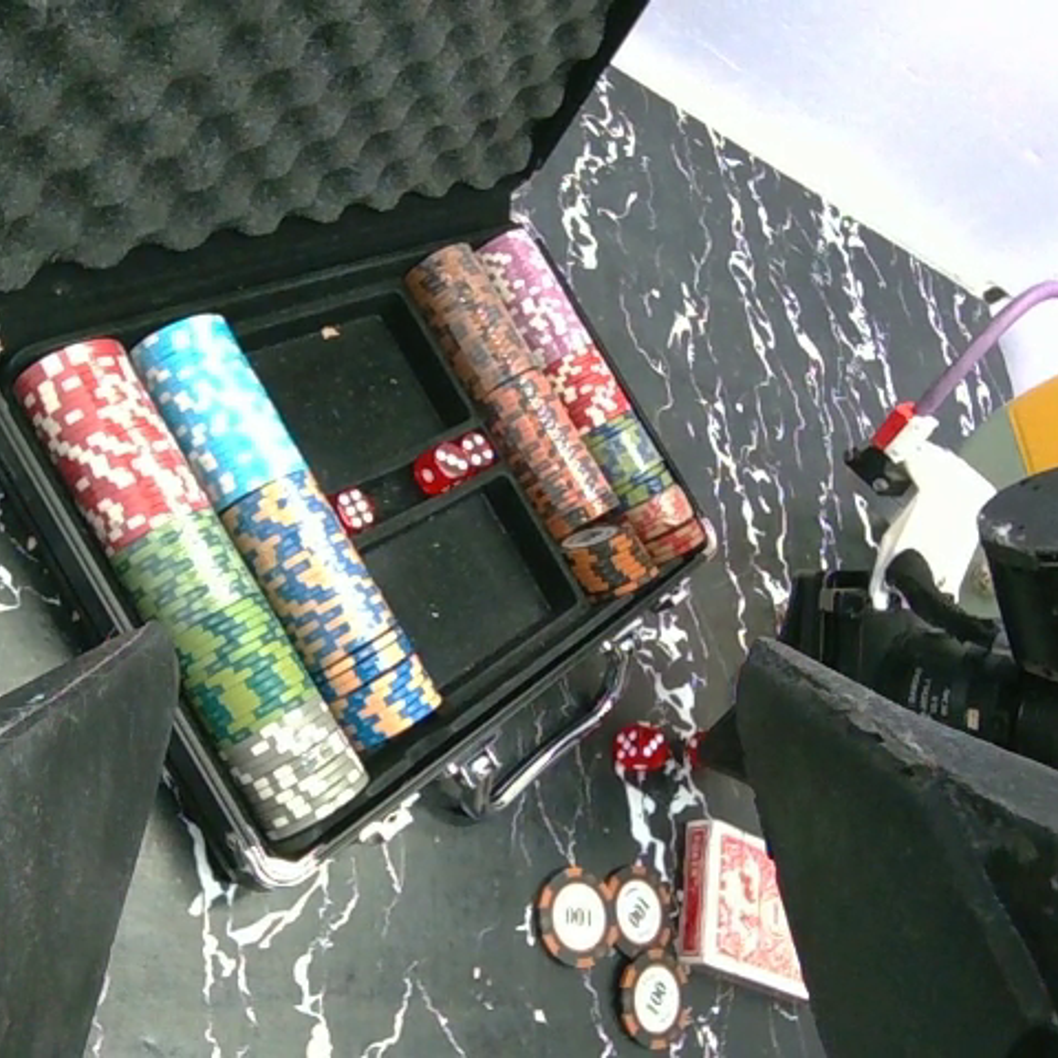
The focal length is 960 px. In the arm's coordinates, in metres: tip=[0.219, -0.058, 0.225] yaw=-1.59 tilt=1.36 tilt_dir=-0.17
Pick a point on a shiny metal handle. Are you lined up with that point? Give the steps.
Shiny metal handle: pixel (490, 792)
Spot straight below the gripper: (76, 821)
Offset right in the picture ~ 0.153 m
Offset up in the picture ~ 0.023 m
Picture right, in the arm's axes = (cos(yaw), sin(yaw)) = (cos(-1.59), sin(-1.59)) = (-0.019, -1.000)
Picture up, in the arm's axes = (-sin(yaw), cos(yaw)) = (1.000, -0.019)
Move = offset right * picture right + offset up * picture up = 0.153 * (-0.019, -1.000) + 0.023 * (1.000, -0.019) = (0.020, -0.153) m
Target = tip + move = (0.219, -0.058) + (0.020, -0.153) = (0.239, -0.211) m
Length of the move = sqrt(0.020**2 + (-0.153)**2) = 0.154 m
Lined up (within 0.02 m)? 0.154 >= 0.02, so no
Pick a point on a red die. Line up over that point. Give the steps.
Red die: pixel (353, 505)
Spot straight below the gripper: (76, 821)
Offset right in the picture ~ 0.079 m
Offset up in the picture ~ 0.127 m
Picture right, in the arm's axes = (cos(yaw), sin(yaw)) = (cos(-1.59), sin(-1.59)) = (-0.019, -1.000)
Picture up, in the arm's axes = (-sin(yaw), cos(yaw)) = (1.000, -0.019)
Move = offset right * picture right + offset up * picture up = 0.079 * (-0.019, -1.000) + 0.127 * (1.000, -0.019) = (0.125, -0.081) m
Target = tip + move = (0.219, -0.058) + (0.125, -0.081) = (0.344, -0.139) m
Length of the move = sqrt(0.125**2 + (-0.081)**2) = 0.149 m
Lined up to begin with (within 0.02 m)? 0.149 >= 0.02, so no
